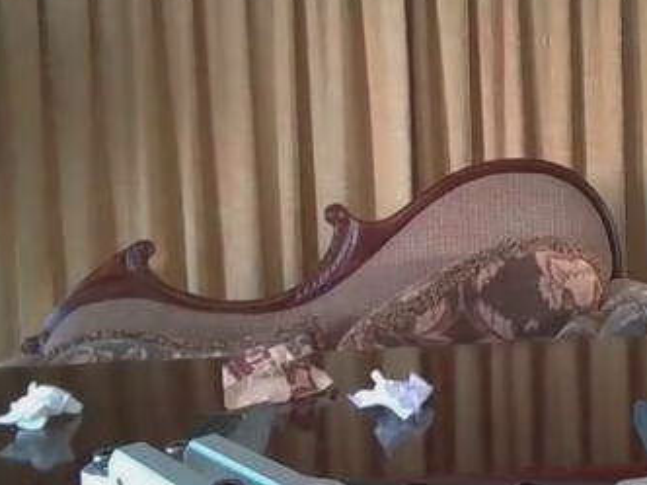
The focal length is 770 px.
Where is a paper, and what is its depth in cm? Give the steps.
Position in the image: (43, 402)
Opposite edges: (10, 406), (80, 406)
Size in pixels = 80 − 10 = 70 px
True size ≈ 6.5 cm
Depth = focal length × true size / size in pixels = 770 × 6.5 / 70 = 71.5 cm
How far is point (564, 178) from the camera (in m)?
2.219
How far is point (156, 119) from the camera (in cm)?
268.6
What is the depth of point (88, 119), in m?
2.671
